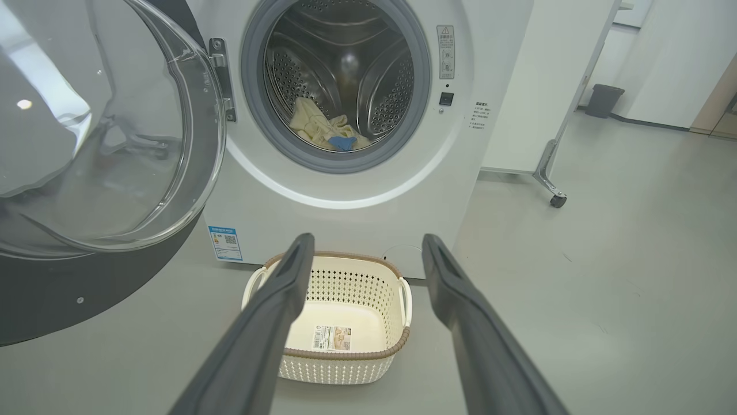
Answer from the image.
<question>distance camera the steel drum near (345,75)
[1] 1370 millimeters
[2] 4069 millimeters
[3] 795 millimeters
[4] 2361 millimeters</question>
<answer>[3]</answer>
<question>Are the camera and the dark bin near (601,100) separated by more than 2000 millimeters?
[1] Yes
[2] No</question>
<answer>[1]</answer>
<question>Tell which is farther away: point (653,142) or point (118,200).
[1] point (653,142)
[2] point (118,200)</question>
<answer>[1]</answer>
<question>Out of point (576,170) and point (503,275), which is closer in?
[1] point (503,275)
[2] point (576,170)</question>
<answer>[1]</answer>
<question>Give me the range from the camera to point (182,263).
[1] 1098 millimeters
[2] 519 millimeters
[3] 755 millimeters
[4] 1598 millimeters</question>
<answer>[3]</answer>
